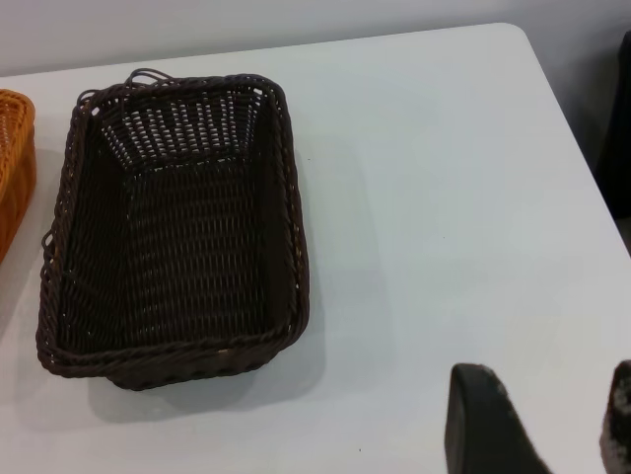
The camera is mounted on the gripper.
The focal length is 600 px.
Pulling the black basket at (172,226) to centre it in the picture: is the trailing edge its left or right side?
left
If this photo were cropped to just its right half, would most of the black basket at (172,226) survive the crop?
no
